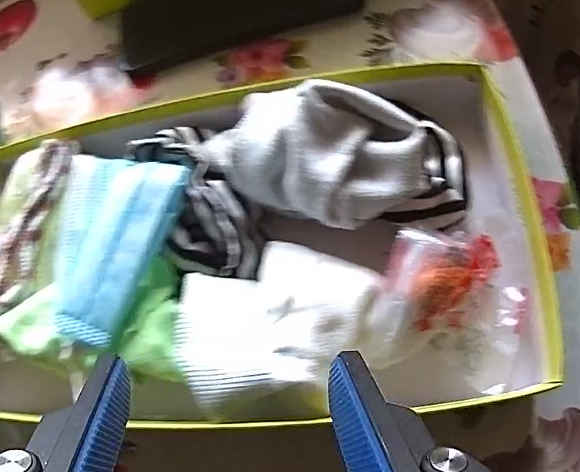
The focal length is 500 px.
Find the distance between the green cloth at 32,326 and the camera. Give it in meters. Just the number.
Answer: 0.199
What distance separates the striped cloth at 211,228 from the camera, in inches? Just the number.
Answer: 8.4
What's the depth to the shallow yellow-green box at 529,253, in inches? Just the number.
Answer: 7.7
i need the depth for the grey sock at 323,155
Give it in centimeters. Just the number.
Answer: 18.8
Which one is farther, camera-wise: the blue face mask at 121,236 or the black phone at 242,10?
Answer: black phone
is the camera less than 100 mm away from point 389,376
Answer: Nope
